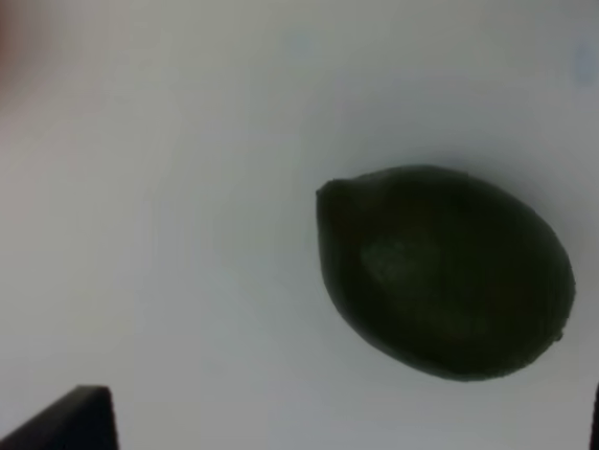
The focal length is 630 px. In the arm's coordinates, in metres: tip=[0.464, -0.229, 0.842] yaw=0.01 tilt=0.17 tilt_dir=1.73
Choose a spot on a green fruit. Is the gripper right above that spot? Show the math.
Green fruit: pixel (444, 272)
Spot straight below the gripper: (343, 300)
Error right in the picture ≈ 0.028 m
Error up in the picture ≈ 0.011 m
Picture right, in the arm's axes = (cos(yaw), sin(yaw)) = (cos(0.01), sin(0.01)) = (1.000, 0.010)
Picture up, in the arm's axes = (-sin(yaw), cos(yaw)) = (-0.010, 1.000)
Move = error right × picture right + error up × picture up = 0.028 × (1.000, 0.010) + 0.011 × (-0.010, 1.000) = (0.028, 0.011) m
Goal = tip + move = (0.464, -0.229) + (0.028, 0.011) = (0.492, -0.218) m
Length of the move = √(0.028² + 0.011²) = 0.030 m
Lined up (within 0.02 m)? 0.030 ≥ 0.02, so no
